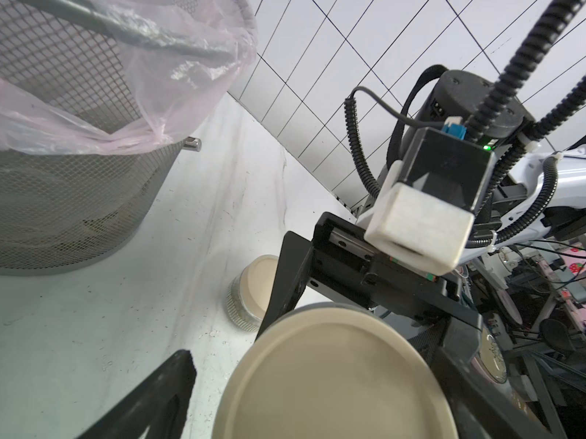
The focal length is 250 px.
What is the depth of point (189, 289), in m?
0.323
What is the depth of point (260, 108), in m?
0.691
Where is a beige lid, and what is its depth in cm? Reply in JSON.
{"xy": [330, 377], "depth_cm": 8.7}
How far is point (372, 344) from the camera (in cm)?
8.9
